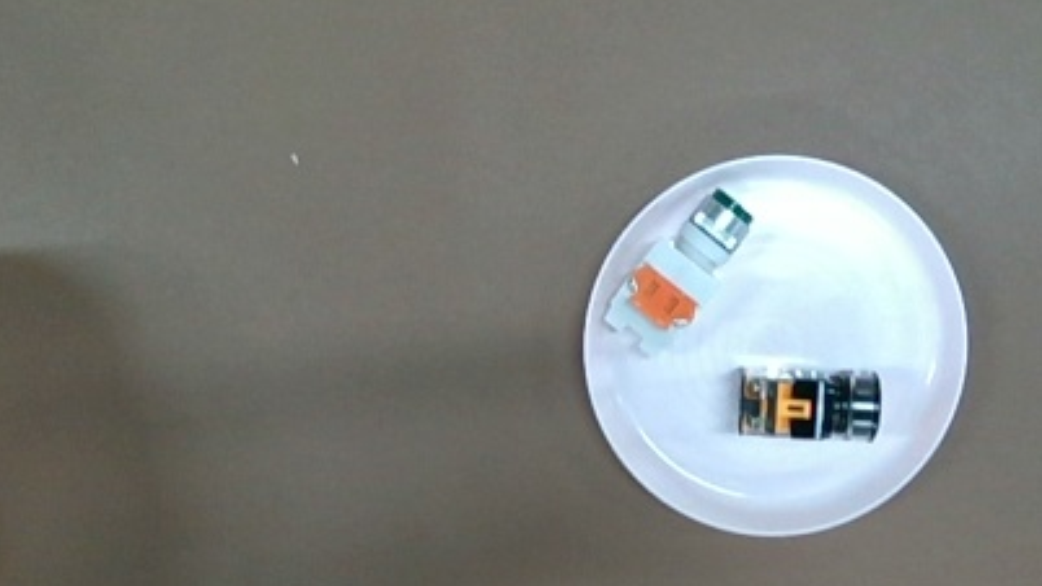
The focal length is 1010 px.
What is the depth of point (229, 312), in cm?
51.7
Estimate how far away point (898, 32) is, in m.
0.47
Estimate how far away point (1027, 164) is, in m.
0.48
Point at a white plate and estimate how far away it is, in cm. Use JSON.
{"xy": [841, 281], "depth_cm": 48.9}
